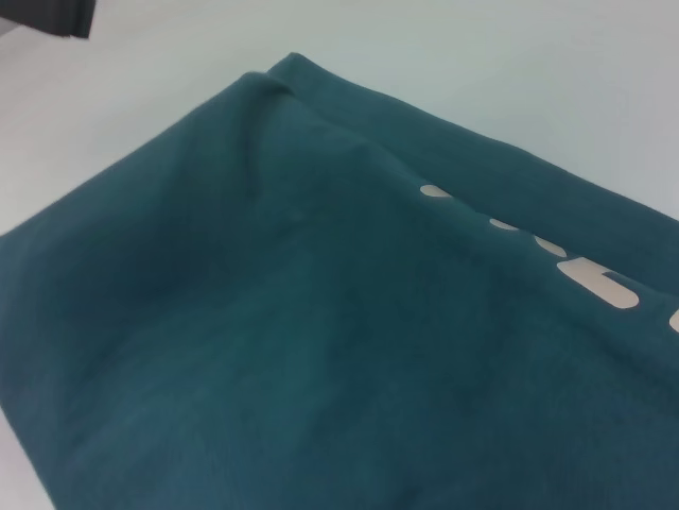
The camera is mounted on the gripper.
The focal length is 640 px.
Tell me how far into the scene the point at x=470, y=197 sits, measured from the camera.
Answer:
Estimated at 11.9 in.
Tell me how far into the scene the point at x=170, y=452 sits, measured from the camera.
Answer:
Estimated at 9.6 in.
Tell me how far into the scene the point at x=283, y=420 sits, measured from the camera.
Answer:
Estimated at 9.6 in.
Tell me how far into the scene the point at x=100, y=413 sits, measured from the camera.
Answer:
Estimated at 10.4 in.
